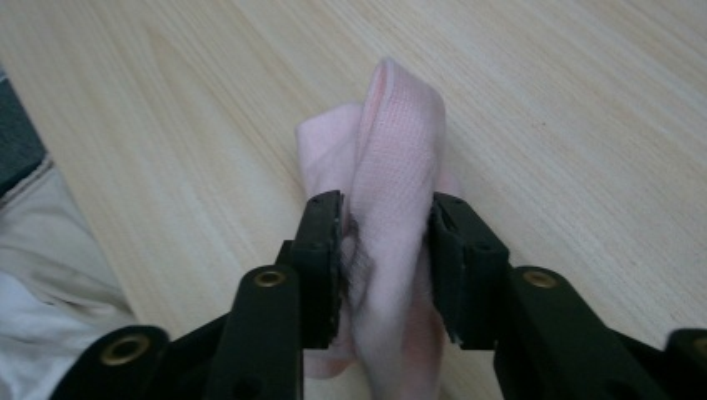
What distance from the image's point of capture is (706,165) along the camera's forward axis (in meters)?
0.122

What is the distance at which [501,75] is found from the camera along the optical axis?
14.0 centimetres

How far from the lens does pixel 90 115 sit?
164mm

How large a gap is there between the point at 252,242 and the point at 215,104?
64 mm

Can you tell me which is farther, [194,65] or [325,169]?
[194,65]

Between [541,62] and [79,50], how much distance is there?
0.686 ft

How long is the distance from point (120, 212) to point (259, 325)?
12.4 cm

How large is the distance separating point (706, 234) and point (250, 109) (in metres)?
0.169

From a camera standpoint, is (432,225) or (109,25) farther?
(109,25)

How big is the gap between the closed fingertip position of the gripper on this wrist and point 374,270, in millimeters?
28

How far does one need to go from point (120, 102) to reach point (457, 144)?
0.149m

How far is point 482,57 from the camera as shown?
143 mm

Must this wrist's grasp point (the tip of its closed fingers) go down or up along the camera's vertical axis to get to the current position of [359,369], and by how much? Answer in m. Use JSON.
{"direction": "down", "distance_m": 0.043}

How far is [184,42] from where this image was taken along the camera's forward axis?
0.166 metres

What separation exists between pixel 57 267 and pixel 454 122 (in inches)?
8.08

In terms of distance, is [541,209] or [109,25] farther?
[109,25]

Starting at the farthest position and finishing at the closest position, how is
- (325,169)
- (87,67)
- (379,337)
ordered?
(87,67)
(325,169)
(379,337)

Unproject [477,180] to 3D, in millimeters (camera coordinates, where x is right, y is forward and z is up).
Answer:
(45, 132, 7)

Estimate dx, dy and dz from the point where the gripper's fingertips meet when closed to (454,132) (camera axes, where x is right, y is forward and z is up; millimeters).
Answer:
(30, 25, 32)

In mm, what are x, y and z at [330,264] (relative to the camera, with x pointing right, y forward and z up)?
(-5, 75, -13)

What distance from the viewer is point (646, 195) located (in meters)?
0.122

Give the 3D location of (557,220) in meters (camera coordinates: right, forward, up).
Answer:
(0.071, 0.124, -0.007)

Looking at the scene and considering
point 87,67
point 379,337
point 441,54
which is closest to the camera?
point 379,337

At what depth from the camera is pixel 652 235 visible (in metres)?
0.119

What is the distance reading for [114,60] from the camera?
0.170m

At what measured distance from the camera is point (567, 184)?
127 mm

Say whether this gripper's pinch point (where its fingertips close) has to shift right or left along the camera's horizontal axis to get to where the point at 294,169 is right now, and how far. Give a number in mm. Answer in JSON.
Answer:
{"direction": "left", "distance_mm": 32}
